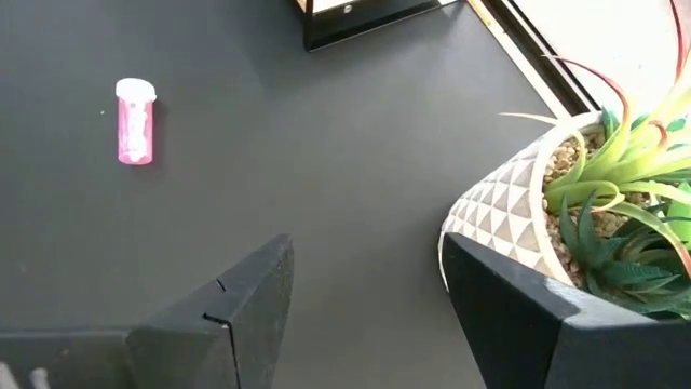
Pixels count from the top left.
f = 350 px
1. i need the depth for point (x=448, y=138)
roughly 32.0 centimeters
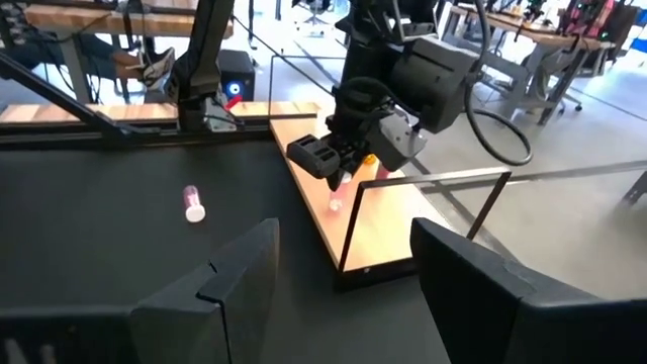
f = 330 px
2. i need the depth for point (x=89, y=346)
roughly 3.5 centimeters
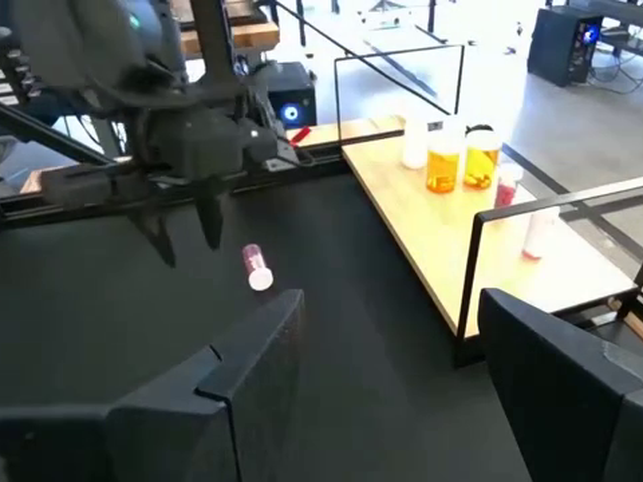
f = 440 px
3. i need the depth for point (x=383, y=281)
roughly 50.7 centimeters
